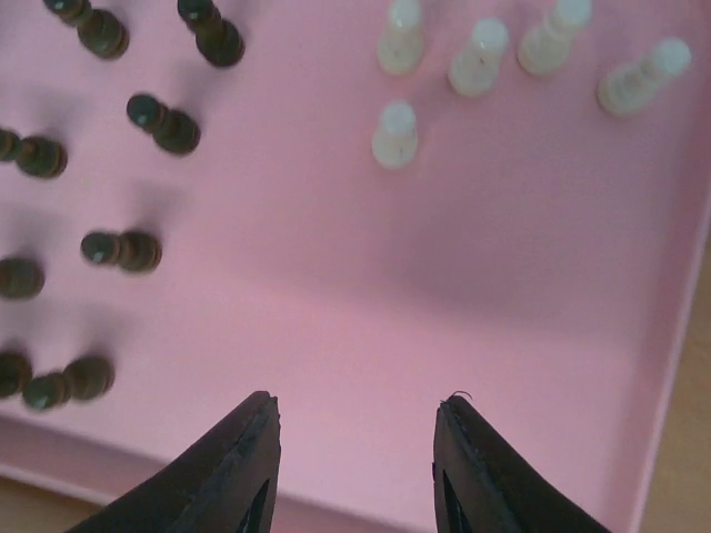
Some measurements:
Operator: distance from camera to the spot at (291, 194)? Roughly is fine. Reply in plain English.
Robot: Roughly 15 cm.
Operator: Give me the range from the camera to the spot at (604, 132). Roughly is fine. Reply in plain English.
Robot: 15 cm, roughly.
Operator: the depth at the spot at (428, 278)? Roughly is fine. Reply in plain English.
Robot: 15 cm.
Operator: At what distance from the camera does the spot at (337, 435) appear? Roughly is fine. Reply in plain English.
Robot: Somewhere near 15 cm.
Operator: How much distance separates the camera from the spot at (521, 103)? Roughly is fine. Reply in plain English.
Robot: Somewhere near 15 cm.
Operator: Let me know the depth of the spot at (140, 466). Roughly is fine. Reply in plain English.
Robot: 15 cm or so.
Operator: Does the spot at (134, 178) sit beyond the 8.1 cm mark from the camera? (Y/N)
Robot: Y
